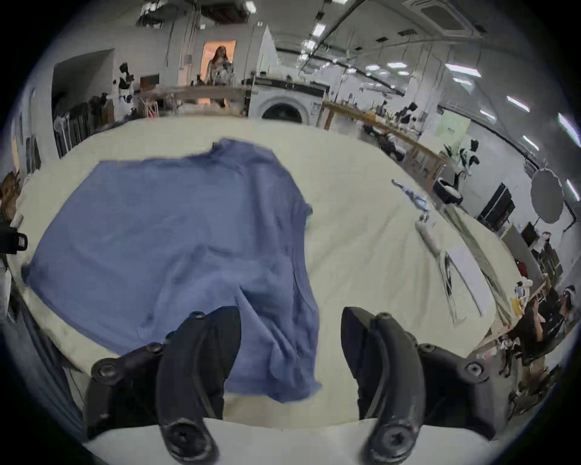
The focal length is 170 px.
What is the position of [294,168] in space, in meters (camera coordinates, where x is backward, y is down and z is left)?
(-0.449, -0.176, -0.010)

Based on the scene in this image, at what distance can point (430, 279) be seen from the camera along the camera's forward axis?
0.27 metres

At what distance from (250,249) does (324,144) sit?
636mm

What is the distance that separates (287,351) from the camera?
0.16 meters

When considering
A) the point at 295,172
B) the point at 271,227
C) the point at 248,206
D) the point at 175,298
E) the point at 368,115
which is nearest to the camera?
the point at 175,298

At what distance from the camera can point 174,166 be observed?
347 millimetres

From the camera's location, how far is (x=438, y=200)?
2504 mm

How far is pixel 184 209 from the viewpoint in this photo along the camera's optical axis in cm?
27.7

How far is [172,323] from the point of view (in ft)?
0.50

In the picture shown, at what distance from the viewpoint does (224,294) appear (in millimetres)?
190

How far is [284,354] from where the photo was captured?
15.6cm

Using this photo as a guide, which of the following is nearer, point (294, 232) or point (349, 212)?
point (294, 232)

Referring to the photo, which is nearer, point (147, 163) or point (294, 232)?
point (294, 232)

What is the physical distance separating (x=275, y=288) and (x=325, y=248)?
0.382ft

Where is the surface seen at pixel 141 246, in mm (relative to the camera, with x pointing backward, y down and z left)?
(-204, 23, 236)

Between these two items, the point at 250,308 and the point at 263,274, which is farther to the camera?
the point at 263,274

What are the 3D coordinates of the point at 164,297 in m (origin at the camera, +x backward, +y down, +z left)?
(-0.169, 0.082, 0.159)

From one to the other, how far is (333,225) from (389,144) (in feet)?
13.89

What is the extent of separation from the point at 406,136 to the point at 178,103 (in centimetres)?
237.9

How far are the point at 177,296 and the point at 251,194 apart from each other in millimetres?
230

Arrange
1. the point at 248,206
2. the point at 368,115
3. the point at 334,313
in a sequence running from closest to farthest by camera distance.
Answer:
1. the point at 334,313
2. the point at 248,206
3. the point at 368,115

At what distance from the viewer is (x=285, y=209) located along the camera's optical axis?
313 mm

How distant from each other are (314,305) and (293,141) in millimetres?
613
